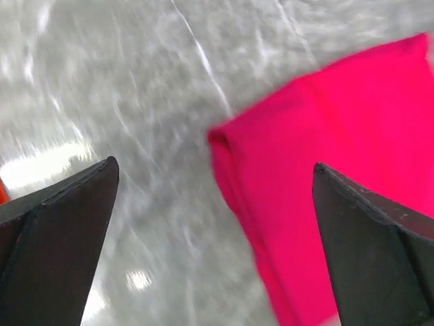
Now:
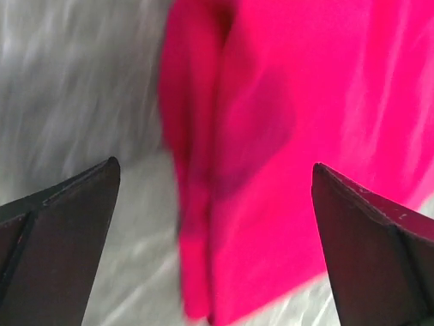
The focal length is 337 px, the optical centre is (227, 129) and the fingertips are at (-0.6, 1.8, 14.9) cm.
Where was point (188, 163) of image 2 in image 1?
[242, 215]
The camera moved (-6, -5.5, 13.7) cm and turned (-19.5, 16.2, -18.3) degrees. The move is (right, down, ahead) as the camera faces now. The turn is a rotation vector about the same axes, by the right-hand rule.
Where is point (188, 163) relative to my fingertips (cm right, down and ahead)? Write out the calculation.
Same point in image 1: (242, 215)
Lens distortion: small
Without the rotation = (242, 215) rotated by (19.5, -16.2, 18.3) degrees = (137, 85)
Parallax in y = 85 - 163 = -78 px
Pixels from centre = 85 - 129 = -44 px
Depth = (focal length · move down - pixels from centre · move ahead) / parallax = (337 · (-5.5) - (-44) · 13.7) / (-78) = (-1853.5 - (-602.8)) / (-78) = -1250.7 / (-78) = 16.0 cm
Right of the camera = (x - centre x) · depth / focal length = (188 - 227) · 16.0 / 337 = -1.9 cm
Down from the camera = (y - centre y) · depth / focal length = (163 - 129) · 16.0 / 337 = 1.6 cm
Offset = (right, down, depth) - fingertips = (-1.9, 1.6, 16.0) - (-0.6, 1.8, 14.9) = (-1.3, -0.2, 1.1) cm
Between the fingers? maybe
